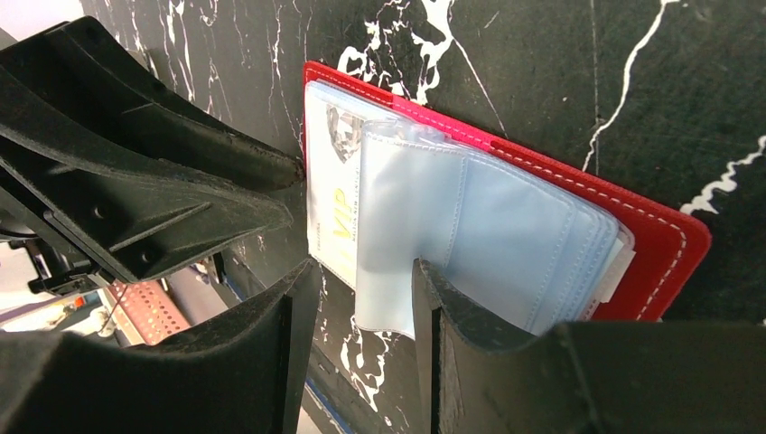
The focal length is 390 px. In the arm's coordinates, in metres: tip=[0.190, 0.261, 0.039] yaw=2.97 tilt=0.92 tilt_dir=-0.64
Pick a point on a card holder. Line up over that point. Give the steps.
Card holder: pixel (458, 212)
Where the gripper would land: (386, 255)
Error right in the picture ≈ 0.028 m
Error up in the picture ≈ 0.028 m
Picture right, in the arm's axes = (cos(yaw), sin(yaw)) = (cos(2.97), sin(2.97)) = (-0.985, 0.171)
Picture up, in the arm's axes = (-sin(yaw), cos(yaw)) = (-0.171, -0.985)
Move = error right × picture right + error up × picture up = 0.028 × (-0.985, 0.171) + 0.028 × (-0.171, -0.985) = (-0.032, -0.023) m
Goal = tip + move = (0.190, 0.261) + (-0.032, -0.023) = (0.158, 0.238) m
Distance to move = √((-0.032)² + (-0.023)²) = 0.039 m
Lined up to begin with (within 0.02 m)? 0.039 ≥ 0.02, so no
